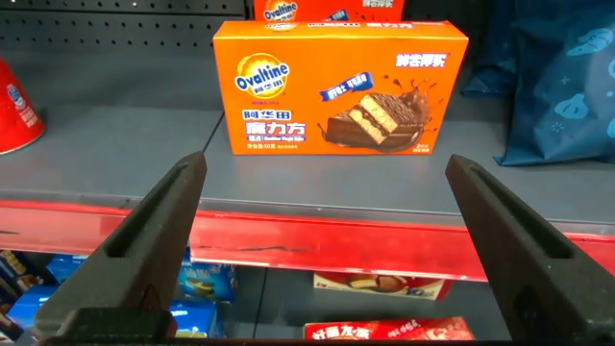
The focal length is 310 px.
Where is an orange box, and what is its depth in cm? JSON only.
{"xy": [336, 86], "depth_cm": 24.0}
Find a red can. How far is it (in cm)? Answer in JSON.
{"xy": [22, 126], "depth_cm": 28.2}
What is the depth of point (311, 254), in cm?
23.5
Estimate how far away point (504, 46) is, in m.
0.340
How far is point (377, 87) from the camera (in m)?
0.240
